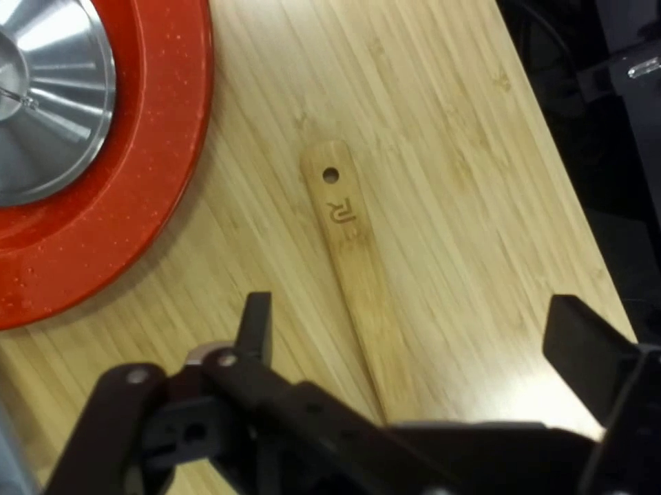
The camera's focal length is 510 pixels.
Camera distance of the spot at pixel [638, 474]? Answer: around 2.9 inches
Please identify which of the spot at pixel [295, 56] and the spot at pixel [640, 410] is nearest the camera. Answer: the spot at pixel [640, 410]
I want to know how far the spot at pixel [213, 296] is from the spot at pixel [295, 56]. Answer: around 5.1 inches
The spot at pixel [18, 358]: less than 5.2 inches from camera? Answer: no
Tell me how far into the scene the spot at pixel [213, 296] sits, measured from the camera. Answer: around 10.4 inches
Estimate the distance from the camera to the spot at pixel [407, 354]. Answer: around 10.7 inches
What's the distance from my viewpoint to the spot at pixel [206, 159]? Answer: around 9.9 inches
